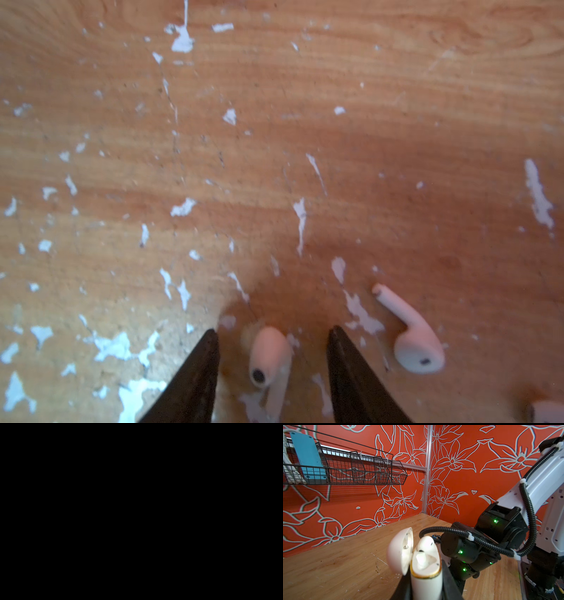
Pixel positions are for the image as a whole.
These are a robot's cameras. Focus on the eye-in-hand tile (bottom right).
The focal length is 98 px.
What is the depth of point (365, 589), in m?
0.297
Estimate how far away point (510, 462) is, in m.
0.575
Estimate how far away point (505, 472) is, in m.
0.597
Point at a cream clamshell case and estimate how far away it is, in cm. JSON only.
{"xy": [425, 586], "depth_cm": 5.9}
